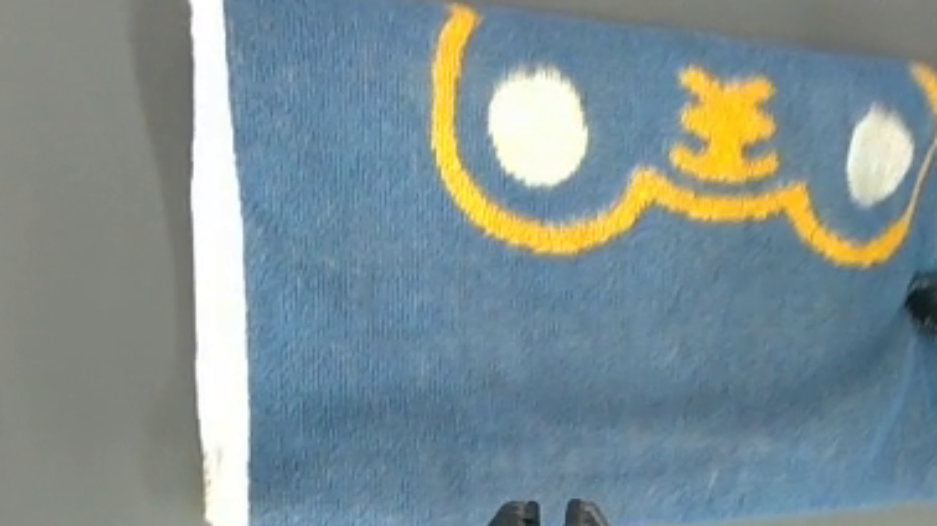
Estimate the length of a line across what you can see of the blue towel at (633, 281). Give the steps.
Physical size ≈ 12.4 cm
Opposite edges: (628, 27), (638, 523)
Size in the image = √((638 − 628)² + (523 − 27)²) = 496 px
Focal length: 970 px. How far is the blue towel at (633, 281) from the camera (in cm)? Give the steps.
Distance from the camera = focal length × physical size ÷ size in the image = 970 × 12.4 ÷ 496 = 24.2 cm
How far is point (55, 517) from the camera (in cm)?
22.6
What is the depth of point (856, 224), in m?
0.269
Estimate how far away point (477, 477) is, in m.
0.236
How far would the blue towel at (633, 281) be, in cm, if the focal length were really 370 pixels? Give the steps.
Distance from the camera = focal length × physical size ÷ size in the image = 370 × 12.4 ÷ 496 = 9.2 cm
